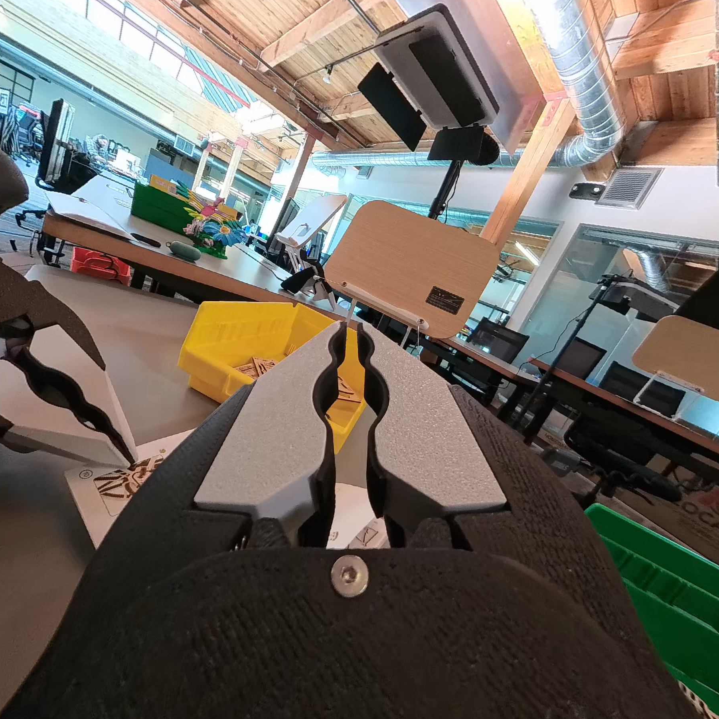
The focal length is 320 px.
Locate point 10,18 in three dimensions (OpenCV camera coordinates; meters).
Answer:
(-4.536, -4.429, 3.958)

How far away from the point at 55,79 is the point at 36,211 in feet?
10.80

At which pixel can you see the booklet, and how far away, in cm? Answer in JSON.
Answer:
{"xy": [106, 492], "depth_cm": 19.2}

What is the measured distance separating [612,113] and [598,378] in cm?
228.3

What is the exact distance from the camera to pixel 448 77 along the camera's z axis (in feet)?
2.25

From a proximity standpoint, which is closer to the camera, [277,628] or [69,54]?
[277,628]

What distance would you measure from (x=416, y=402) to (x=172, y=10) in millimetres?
6948

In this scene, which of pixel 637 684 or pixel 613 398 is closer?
pixel 637 684

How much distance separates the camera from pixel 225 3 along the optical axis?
13.920ft

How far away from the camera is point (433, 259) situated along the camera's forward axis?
2.270ft

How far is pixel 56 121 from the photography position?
1148 mm

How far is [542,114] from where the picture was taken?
108.59 inches

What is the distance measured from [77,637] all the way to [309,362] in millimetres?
75

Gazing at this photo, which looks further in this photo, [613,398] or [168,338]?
[613,398]

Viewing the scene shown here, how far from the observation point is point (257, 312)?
0.46m

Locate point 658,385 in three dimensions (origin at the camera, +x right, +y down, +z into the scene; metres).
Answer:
(1.977, 0.167, 2.187)

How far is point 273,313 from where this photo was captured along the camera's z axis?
50.9cm

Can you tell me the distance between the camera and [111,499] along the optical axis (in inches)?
7.44
